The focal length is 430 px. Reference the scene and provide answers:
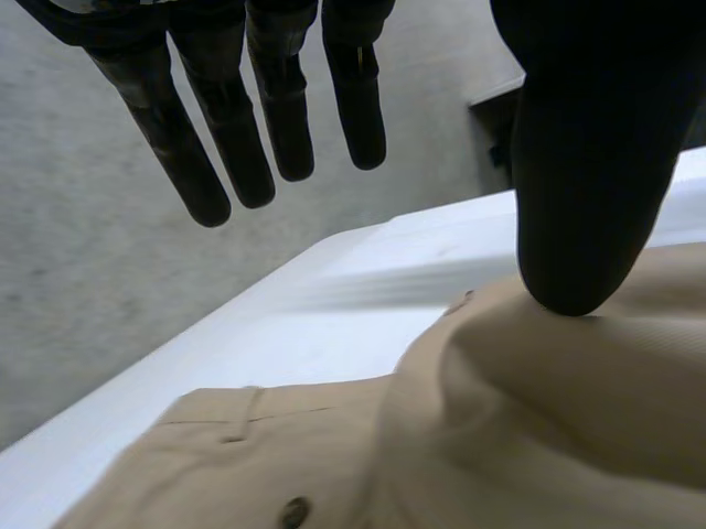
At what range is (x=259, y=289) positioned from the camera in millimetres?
730

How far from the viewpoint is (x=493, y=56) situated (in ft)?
6.165

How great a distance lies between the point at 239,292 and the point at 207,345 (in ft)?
0.708

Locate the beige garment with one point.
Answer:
(552, 419)

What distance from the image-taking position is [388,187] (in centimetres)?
115.9

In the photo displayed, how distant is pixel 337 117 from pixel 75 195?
0.610 meters

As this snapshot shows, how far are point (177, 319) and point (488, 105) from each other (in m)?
1.528

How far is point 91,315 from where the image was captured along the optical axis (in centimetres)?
58.0

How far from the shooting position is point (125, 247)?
62.3cm

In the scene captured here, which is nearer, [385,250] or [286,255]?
[385,250]

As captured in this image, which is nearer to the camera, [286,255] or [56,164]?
[56,164]

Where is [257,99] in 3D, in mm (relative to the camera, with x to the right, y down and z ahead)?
(-189, -331, 846)

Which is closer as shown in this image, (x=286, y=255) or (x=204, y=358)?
(x=204, y=358)

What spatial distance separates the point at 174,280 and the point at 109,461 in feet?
1.149

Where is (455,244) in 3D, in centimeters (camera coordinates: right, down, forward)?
(12.6, -3.0, 54.2)

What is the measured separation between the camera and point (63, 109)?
1.901 ft

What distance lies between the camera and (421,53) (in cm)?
137.1

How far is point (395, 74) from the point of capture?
1239 mm
